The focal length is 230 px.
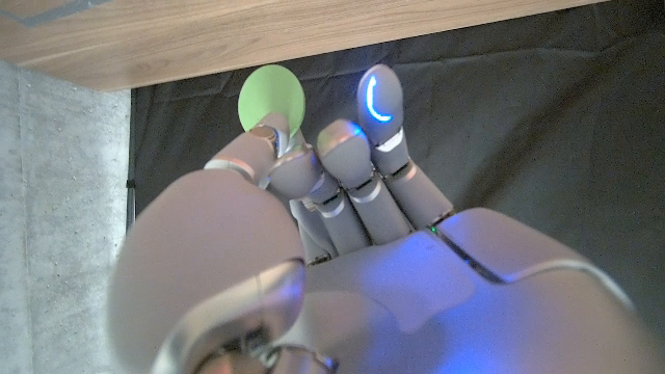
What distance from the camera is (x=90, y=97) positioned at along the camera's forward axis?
0.66 metres

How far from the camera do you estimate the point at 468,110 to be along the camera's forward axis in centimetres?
47.0

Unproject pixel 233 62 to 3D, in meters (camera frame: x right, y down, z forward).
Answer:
(-0.226, -0.287, 0.555)

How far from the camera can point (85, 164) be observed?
0.64m

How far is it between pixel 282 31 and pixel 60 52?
0.47 m

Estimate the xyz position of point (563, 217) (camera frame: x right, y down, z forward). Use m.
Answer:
(0.439, 0.042, 0.430)

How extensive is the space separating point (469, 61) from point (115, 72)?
822 mm

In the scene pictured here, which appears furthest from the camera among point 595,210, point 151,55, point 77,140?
point 77,140

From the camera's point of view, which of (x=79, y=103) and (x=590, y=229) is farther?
(x=79, y=103)

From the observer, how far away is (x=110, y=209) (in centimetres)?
69.4

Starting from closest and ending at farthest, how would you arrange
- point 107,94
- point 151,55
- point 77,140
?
point 151,55 < point 77,140 < point 107,94

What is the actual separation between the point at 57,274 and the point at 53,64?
0.47 m

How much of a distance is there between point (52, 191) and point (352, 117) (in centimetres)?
77.2

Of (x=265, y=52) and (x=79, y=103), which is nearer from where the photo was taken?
(x=265, y=52)

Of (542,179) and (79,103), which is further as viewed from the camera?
(79,103)

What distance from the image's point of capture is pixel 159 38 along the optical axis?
0.46 meters

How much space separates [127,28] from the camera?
0.43m

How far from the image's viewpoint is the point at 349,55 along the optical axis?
0.52 meters

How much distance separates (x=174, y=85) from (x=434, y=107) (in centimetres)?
69.3

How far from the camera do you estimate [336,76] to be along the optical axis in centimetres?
53.3

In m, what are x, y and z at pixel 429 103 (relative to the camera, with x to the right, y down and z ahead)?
(0.216, -0.173, 0.487)

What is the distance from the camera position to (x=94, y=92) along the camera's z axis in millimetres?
662

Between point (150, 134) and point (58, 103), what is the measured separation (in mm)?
198
